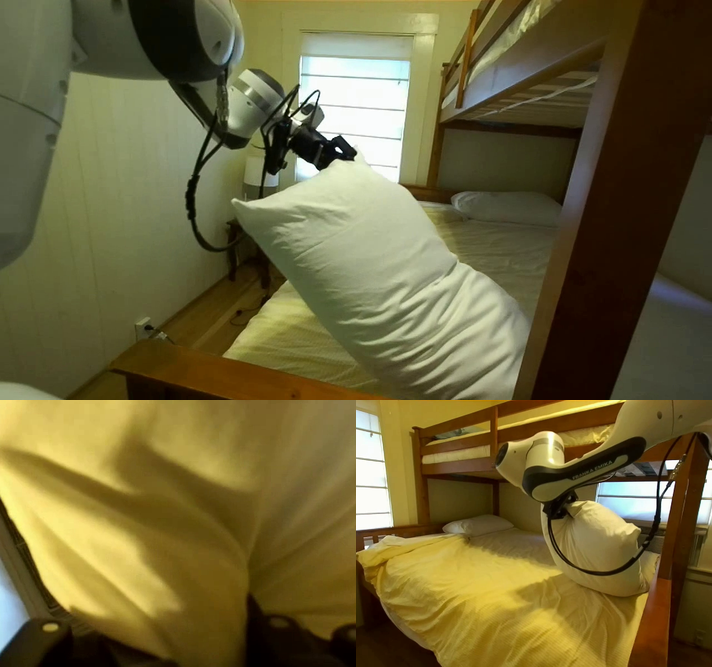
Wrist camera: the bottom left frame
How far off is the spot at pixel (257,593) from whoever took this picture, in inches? The depth is 5.7 in.
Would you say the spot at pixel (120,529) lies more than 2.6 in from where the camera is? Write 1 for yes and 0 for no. 1
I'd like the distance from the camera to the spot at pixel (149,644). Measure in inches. Its depth is about 4.8 in.
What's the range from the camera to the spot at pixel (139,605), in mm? Its depth is about 116 mm.
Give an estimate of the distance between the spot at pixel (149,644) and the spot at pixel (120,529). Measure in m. About 0.031 m.
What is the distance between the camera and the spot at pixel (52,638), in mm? The camera is 113 mm from the spot at pixel (52,638).
